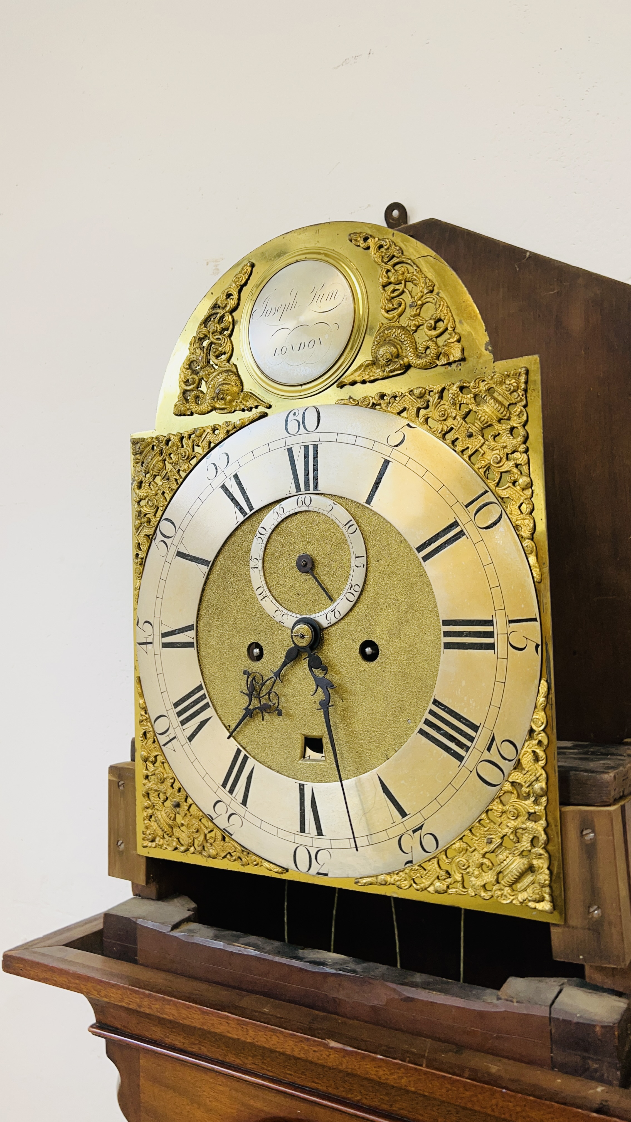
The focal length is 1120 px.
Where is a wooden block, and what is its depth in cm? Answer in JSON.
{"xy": [344, 985], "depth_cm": 64.1}
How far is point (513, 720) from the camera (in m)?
0.611
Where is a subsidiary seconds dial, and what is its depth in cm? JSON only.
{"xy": [353, 549], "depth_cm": 66.6}
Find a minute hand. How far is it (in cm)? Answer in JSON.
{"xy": [325, 709], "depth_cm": 66.3}
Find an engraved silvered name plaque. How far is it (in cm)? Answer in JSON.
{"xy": [301, 322], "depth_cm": 70.2}
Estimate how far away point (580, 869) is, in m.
0.589
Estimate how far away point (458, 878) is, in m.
0.621
